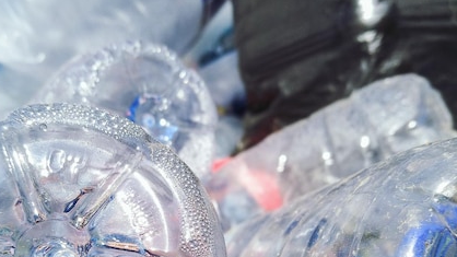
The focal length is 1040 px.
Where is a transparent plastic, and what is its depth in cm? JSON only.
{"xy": [331, 147], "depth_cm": 65.3}
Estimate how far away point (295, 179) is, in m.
0.660
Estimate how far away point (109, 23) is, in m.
0.673
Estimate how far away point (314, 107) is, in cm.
65.8
